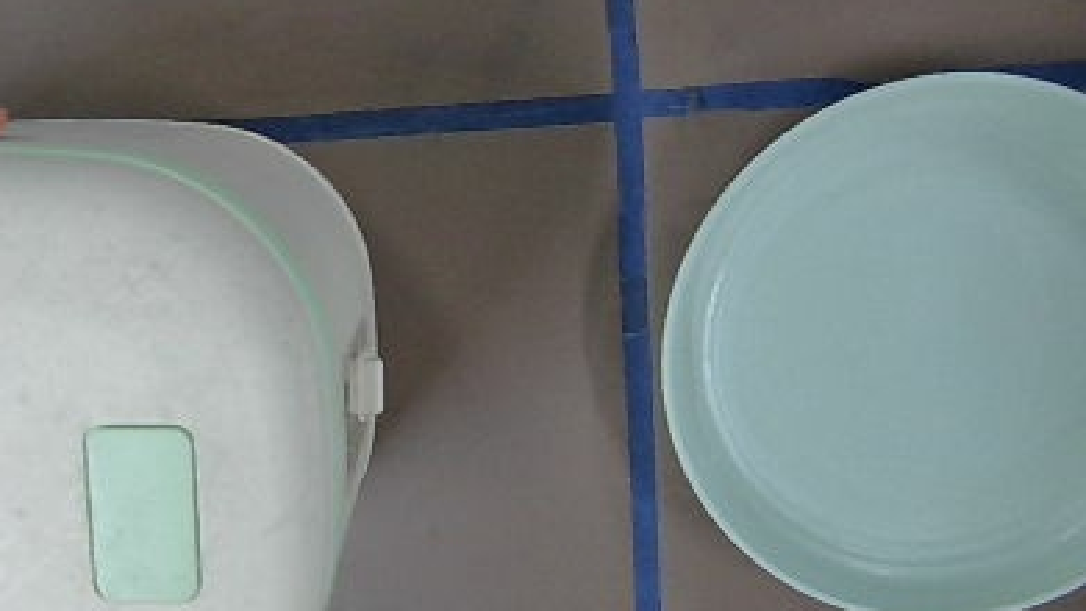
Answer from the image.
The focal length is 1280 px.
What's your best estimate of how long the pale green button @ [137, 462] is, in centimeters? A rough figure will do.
4
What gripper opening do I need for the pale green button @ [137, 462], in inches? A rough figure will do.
1
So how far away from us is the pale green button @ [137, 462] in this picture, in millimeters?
304
